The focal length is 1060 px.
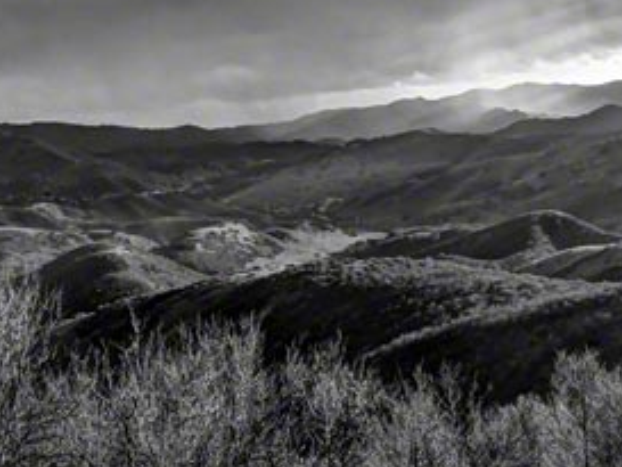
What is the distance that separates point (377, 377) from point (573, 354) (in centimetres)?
704

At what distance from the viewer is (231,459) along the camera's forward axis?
11.1m

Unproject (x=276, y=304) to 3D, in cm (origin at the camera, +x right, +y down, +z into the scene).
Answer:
(-201, 405, 6129)

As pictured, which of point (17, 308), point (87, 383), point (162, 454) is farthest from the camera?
point (87, 383)

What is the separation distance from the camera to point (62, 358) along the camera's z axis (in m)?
57.1

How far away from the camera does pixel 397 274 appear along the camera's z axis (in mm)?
60583

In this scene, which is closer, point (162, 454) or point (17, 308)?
point (162, 454)

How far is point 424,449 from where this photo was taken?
16597 millimetres

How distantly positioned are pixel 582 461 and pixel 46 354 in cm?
905

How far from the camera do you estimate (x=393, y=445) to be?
1805cm

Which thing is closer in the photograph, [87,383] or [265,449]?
[265,449]

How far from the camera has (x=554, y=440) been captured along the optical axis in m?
18.9

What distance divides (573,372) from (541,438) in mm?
10606

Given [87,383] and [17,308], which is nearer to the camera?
[17,308]

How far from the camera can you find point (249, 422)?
11.8 m

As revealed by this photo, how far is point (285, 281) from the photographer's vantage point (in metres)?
64.9

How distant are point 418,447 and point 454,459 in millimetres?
573

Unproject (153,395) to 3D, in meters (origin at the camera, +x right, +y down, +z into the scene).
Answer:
(-1.71, 1.75, 11.50)

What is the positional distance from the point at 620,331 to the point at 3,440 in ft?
104

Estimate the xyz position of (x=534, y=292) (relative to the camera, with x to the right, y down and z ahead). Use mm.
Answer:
(10814, 2850, 52556)

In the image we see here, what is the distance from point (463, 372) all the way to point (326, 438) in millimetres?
20638

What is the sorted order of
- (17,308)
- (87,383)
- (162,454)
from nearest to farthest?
(162,454), (17,308), (87,383)

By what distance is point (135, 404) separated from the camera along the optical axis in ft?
38.2
